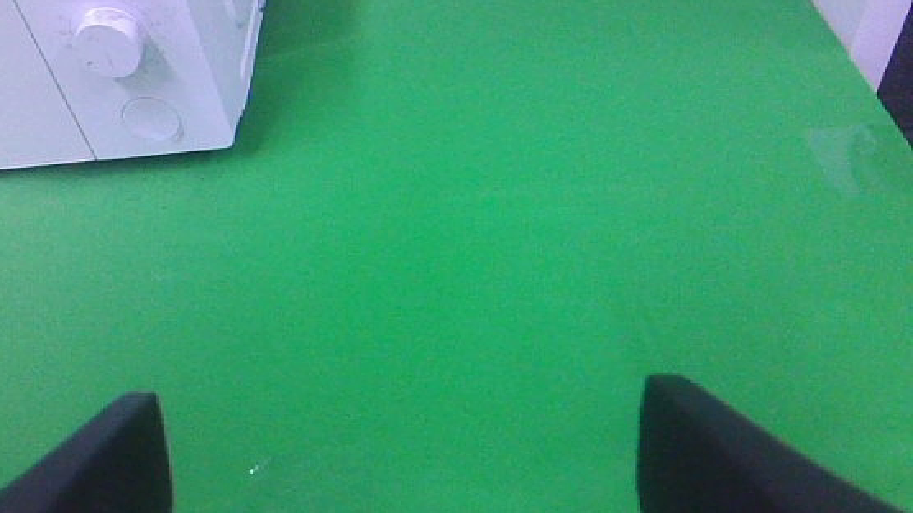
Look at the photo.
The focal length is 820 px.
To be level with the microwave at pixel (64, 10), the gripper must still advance 0.37 meters.
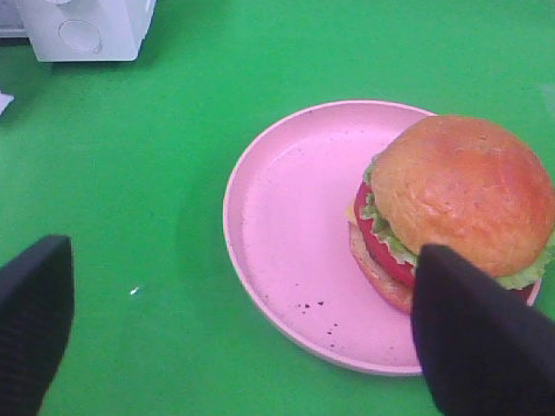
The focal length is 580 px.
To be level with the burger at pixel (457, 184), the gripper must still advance 0.18 meters.
